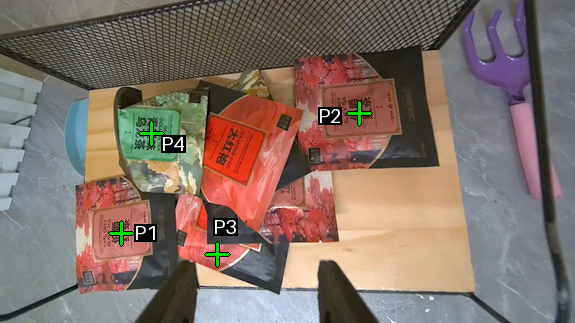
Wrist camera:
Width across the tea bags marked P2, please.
9 centimeters
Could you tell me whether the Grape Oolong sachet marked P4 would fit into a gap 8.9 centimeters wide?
Yes
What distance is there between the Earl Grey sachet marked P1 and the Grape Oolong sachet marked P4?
8 centimeters
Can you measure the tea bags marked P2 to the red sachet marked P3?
14 centimeters
